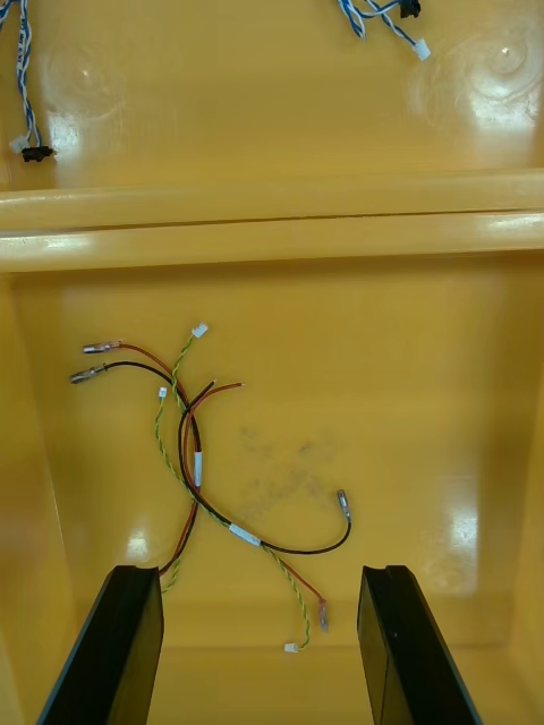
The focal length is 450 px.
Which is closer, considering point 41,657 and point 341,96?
point 341,96

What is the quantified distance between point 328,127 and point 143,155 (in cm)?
9.5

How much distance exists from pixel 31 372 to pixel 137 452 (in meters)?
0.08

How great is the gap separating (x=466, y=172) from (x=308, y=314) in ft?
0.34

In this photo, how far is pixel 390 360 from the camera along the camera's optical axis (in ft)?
0.84

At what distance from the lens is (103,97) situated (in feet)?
0.73

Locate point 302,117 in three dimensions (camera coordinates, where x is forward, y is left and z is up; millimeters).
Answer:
(223, -20, 123)

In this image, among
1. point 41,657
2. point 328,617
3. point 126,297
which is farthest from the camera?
point 328,617

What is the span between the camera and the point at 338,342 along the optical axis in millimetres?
253

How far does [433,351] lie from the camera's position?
25.3 centimetres

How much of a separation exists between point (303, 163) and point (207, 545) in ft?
0.78

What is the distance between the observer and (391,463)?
0.27 metres

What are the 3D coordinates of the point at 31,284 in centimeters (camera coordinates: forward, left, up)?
(24.9, 12.9, 4.3)

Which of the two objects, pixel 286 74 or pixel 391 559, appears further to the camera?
pixel 391 559

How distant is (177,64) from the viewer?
8.58 inches

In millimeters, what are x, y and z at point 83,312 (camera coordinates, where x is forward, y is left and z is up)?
(252, 101, 28)

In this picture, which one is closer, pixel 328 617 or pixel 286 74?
pixel 286 74

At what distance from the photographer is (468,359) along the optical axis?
25.4cm

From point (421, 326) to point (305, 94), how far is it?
0.14 metres

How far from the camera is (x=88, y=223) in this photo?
17.9 cm

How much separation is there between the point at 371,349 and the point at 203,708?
249 millimetres

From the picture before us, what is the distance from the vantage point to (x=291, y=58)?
21.6cm

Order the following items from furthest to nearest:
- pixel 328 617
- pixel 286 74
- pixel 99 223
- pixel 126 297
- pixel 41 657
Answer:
pixel 328 617, pixel 41 657, pixel 126 297, pixel 286 74, pixel 99 223
